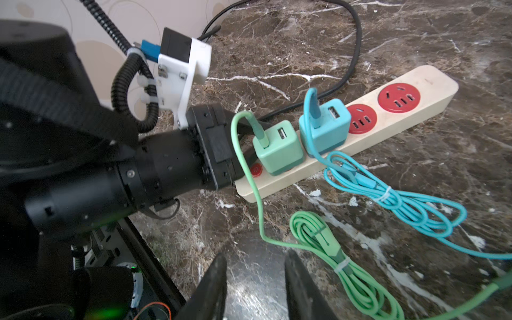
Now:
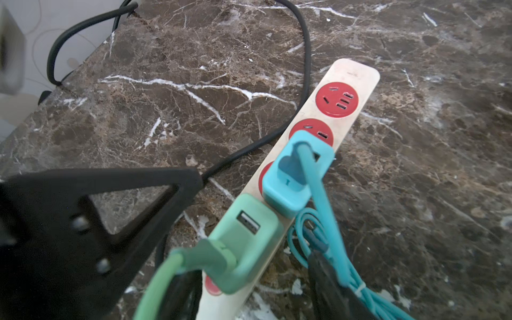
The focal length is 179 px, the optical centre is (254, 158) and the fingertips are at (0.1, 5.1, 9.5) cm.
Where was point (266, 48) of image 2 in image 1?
[320, 41]
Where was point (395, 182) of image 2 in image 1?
[439, 127]
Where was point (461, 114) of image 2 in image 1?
[510, 67]
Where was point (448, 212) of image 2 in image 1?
[492, 145]
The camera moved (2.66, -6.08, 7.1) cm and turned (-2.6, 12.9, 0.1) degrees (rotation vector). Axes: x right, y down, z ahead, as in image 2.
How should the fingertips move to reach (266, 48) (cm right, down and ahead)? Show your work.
Match in image 1: (320, 41)
Lens distortion: small
Corrected for the turn = (320, 41) rotated by (2.6, -12.9, -0.1) degrees = (278, 36)
Parallax in x = 278 − 266 = 12 px
Pixels from centre = 278 − 254 = 24 px
Depth = (focal length × move right − pixels from centre × move ahead) / parallax = (179 × 2.66 − 24 × 7.1) / 12 = (476.14 − 170.4) / 12 = 305.74 / 12 = 25.5 cm
Right of the camera ≈ 1.6 cm
Down from the camera ≈ -14.7 cm
Offset = (right, down, depth) − fingertips = (1.6, -14.7, 25.5) − (0.1, 5.1, 9.5) = (1.5, -19.8, 16.0) cm
Between the fingers? no
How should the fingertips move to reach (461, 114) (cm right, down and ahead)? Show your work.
Match in image 1: (510, 67)
Lens distortion: small
Corrected for the turn = (510, 67) rotated by (2.6, -12.9, -0.1) degrees = (419, 79)
Parallax in x = 419 − 461 = -42 px
Pixels from centre = 419 − 254 = 165 px
Depth = (focal length × move right − pixels from centre × move ahead) / parallax = (179 × 2.66 − 165 × 7.1) / (-42) = (476.14 − 1171.5) / (-42) = -695.36 / (-42) = 16.6 cm
Right of the camera ≈ 19.2 cm
Down from the camera ≈ -3.9 cm
Offset = (right, down, depth) − fingertips = (19.2, -3.9, 16.6) − (0.1, 5.1, 9.5) = (19.1, -9.0, 7.1) cm
Between the fingers? no
